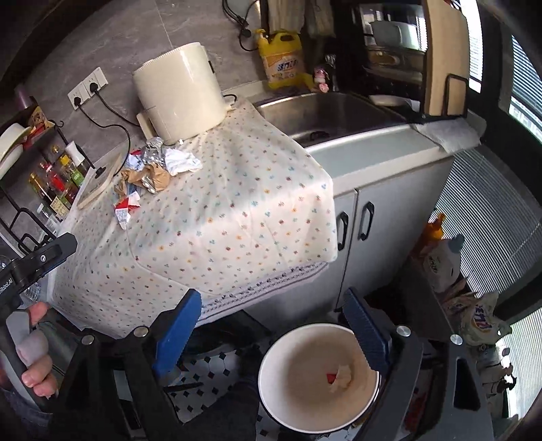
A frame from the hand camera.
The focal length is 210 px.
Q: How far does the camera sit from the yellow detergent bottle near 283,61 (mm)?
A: 515mm
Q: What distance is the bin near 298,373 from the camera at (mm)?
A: 469mm
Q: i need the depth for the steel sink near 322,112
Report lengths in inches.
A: 23.1in
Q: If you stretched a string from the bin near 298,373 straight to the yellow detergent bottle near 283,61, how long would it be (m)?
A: 0.946m
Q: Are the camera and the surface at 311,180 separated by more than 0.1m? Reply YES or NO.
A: YES
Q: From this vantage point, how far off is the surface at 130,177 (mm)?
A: 330mm
